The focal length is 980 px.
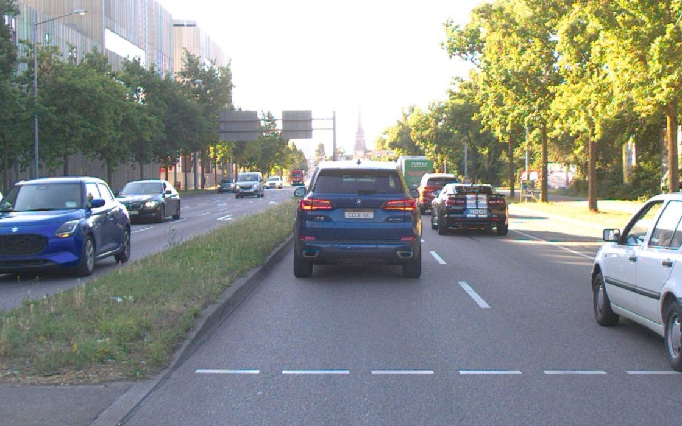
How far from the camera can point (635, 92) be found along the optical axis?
85.4 ft

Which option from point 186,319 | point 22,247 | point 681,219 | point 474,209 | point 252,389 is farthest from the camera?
point 474,209

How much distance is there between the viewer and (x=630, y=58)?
2585 cm

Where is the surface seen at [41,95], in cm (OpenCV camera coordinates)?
(-1698, -639, 5652)

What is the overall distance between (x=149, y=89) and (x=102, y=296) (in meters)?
68.2

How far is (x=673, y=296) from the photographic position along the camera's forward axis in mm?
8023

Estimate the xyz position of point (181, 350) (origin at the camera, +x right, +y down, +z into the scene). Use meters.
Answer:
(-1.34, 1.11, 8.48)

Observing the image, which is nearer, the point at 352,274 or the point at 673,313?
the point at 673,313

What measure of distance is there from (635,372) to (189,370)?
141 inches

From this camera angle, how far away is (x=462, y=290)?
1352cm

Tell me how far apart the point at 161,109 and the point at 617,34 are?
56.7m

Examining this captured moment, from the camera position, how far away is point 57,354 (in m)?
7.86

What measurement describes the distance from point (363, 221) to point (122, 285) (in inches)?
146

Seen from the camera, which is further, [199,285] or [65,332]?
[199,285]

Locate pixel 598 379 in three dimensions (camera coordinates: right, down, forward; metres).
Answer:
(2.00, 1.23, 7.60)

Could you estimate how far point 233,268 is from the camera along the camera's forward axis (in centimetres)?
1415

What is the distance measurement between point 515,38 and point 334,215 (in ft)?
91.6

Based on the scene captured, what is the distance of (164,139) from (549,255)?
60310mm

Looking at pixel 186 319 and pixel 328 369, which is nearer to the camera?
pixel 328 369

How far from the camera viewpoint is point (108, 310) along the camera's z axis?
934 centimetres

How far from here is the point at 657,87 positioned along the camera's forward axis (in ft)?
82.2

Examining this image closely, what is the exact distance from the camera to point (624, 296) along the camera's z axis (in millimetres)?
9536

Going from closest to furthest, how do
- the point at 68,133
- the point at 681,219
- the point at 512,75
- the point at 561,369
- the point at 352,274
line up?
the point at 561,369
the point at 681,219
the point at 352,274
the point at 512,75
the point at 68,133
